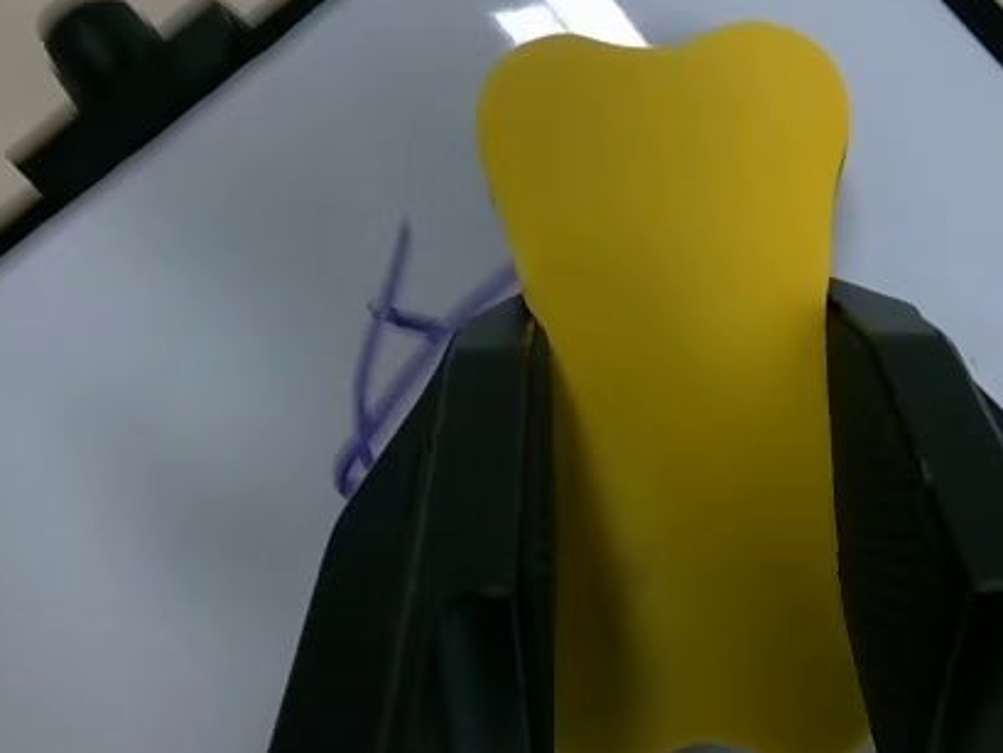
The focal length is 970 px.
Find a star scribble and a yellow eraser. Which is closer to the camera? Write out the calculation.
Star scribble: at (396, 359), depth ~ 11.9 cm
Yellow eraser: at (665, 386), depth ~ 9.1 cm
Depths: 9.1 < 11.9
Closer: yellow eraser
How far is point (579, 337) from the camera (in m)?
0.091
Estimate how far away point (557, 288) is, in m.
0.092
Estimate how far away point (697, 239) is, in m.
0.092
